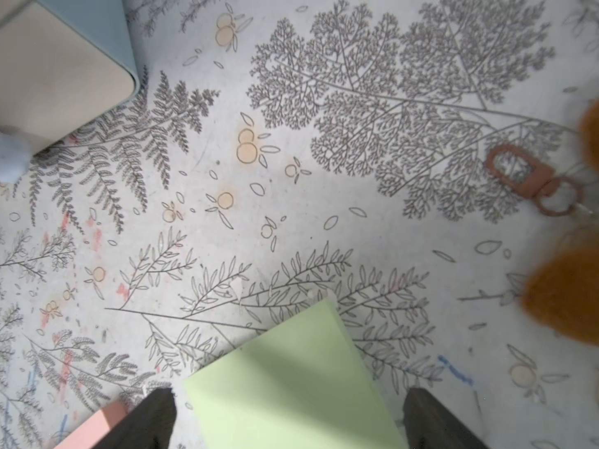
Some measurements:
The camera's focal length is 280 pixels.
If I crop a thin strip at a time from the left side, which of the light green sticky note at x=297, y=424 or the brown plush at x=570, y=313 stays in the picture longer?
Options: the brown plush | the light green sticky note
the brown plush

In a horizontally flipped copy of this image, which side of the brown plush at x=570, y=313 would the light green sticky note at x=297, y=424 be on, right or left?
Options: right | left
right

